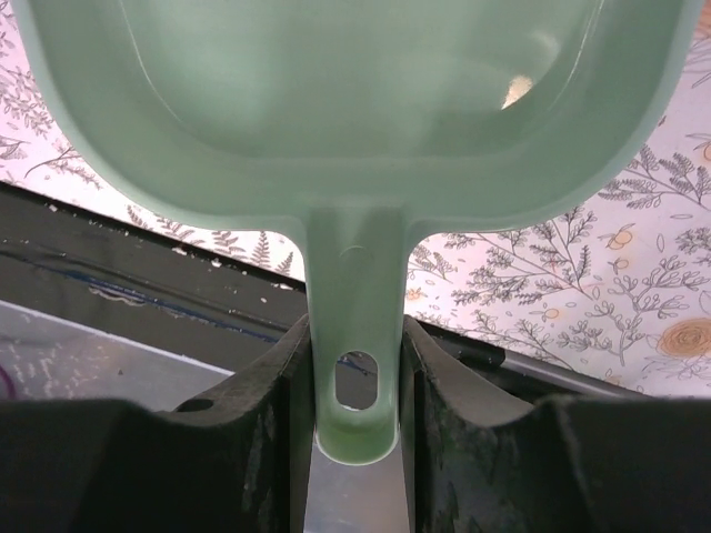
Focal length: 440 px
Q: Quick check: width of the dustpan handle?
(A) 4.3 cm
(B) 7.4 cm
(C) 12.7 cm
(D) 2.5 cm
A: (D) 2.5 cm
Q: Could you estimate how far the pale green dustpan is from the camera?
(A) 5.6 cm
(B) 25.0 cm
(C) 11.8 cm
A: (C) 11.8 cm
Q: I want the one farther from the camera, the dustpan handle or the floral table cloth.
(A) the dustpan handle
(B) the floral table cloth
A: (B) the floral table cloth
